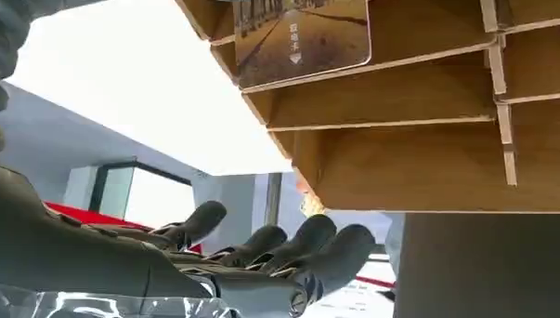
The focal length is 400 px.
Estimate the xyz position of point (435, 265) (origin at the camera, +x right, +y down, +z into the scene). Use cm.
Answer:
(9.2, 6.3, 24.0)

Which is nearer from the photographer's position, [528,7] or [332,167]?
[528,7]

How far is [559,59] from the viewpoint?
140 millimetres

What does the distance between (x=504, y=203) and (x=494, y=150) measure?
0.026 metres

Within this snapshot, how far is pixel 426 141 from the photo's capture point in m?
0.208

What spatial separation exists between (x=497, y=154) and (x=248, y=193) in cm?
159.8

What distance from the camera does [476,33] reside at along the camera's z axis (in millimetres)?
130

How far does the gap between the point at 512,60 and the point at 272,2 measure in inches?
3.56

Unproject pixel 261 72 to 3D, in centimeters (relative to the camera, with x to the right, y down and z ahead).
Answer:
(-0.7, -3.3, 15.2)

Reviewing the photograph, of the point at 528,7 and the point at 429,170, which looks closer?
the point at 528,7

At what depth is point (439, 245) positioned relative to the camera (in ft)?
0.798

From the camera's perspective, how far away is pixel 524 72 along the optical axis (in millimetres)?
143

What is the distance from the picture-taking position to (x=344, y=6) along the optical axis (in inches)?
5.14

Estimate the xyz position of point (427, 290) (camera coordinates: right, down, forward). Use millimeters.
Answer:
(87, 77, 236)

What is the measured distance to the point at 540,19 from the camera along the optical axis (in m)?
0.119

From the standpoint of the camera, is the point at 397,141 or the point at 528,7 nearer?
the point at 528,7

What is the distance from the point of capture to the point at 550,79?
0.454 ft

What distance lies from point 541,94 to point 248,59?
10.4 cm

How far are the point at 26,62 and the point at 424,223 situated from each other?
408 millimetres

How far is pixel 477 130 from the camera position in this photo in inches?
7.80
